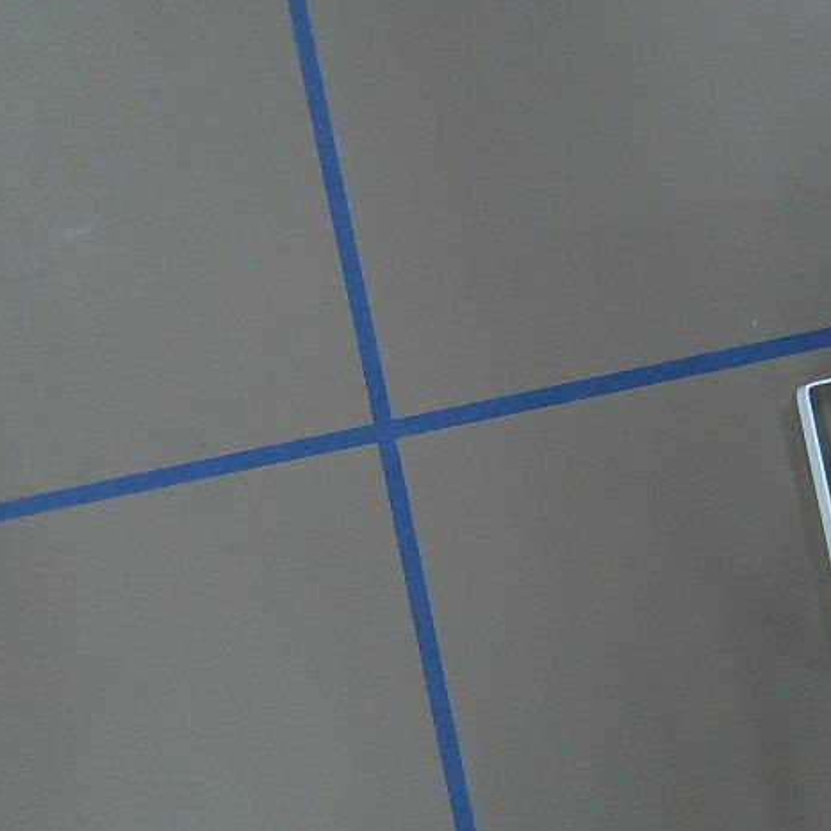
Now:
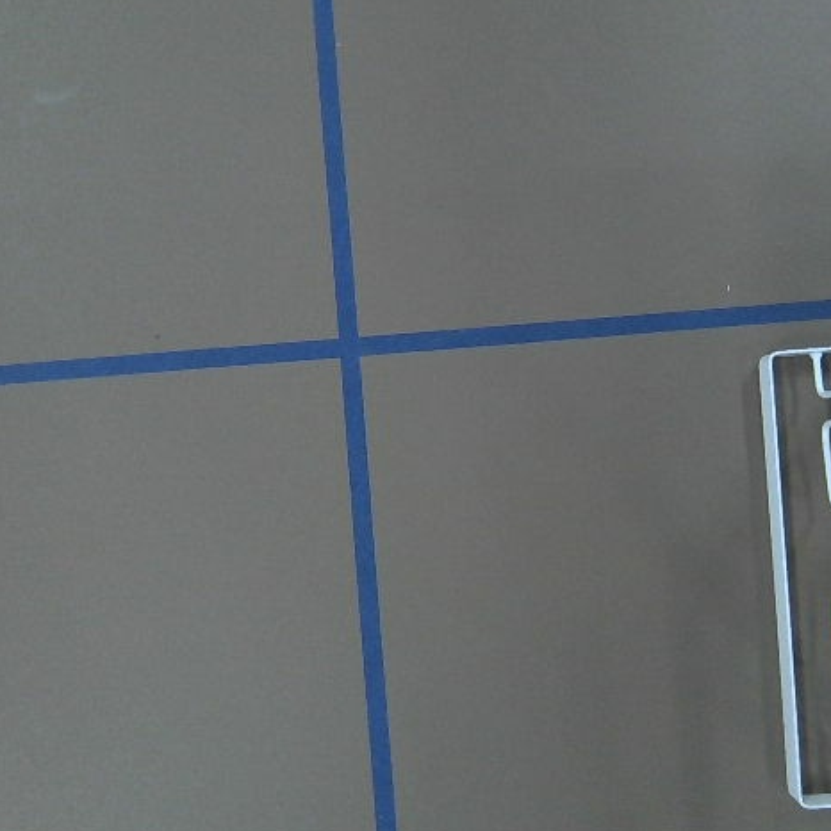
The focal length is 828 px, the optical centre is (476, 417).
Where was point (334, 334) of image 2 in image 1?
[368, 420]
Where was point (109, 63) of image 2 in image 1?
[127, 190]
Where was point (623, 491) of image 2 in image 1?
[673, 540]
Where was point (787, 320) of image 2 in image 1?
[820, 346]
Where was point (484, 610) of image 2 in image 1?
[548, 676]
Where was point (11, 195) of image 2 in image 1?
[52, 328]
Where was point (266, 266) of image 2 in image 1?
[296, 363]
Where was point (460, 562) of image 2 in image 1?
[519, 630]
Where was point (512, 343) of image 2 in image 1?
[543, 406]
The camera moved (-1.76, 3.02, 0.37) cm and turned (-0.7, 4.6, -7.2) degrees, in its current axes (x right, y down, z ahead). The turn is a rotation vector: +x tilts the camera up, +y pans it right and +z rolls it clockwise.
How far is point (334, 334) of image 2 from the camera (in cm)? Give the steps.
Match in image 1: (368, 420)
Lens distortion: small
Without the rotation = (368, 420) rotated by (0.7, -4.6, 7.2) degrees = (301, 392)
Disparity in y = 392 - 334 = 58 px
Pixels from centre = 392 - 417 = -25 px
Depth = (focal length * move down - pixels from centre * move ahead) / disparity = (828 * 3.02 - (-25) * 0.37) / 58 = (2500.56 - (-9.25)) / 58 = 2509.81 / 58 = 43.3 cm
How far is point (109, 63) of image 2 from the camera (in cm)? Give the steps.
Match in image 1: (127, 190)
Lens distortion: small
Without the rotation = (127, 190) rotated by (0.7, -4.6, 7.2) degrees = (78, 122)
Disparity in y = 122 - 63 = 59 px
Pixels from centre = 122 - 417 = -295 px
Depth = (focal length * move down - pixels from centre * move ahead) / disparity = (828 * 3.02 - (-295) * 0.37) / 59 = (2500.56 - (-109.15)) / 59 = 2609.71 / 59 = 44.2 cm
